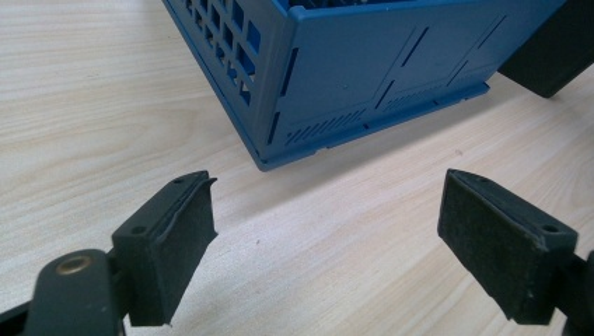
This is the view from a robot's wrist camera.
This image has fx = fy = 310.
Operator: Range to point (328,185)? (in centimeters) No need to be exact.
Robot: 19 centimeters
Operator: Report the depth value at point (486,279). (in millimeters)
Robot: 75 millimeters
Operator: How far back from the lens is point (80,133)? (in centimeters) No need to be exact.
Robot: 17 centimeters
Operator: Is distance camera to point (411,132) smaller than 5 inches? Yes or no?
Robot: no
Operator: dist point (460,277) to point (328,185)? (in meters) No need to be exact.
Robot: 0.09 meters
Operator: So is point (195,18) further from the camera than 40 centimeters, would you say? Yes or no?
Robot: no
